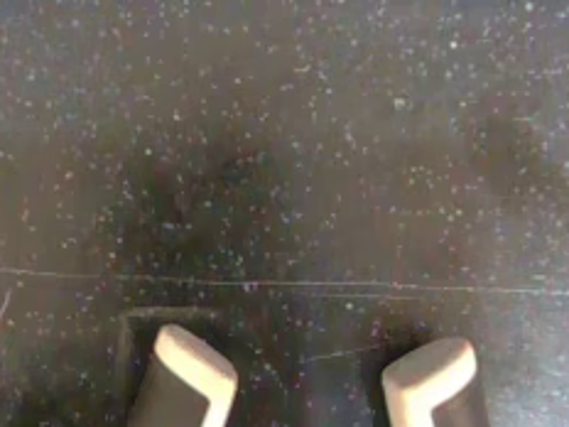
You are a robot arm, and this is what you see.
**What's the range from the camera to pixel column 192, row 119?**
About 118mm.

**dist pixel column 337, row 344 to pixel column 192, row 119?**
About 40mm.

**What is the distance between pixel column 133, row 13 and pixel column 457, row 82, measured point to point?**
About 48mm.

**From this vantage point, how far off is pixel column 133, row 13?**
About 117mm.

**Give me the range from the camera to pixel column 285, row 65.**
About 120mm.

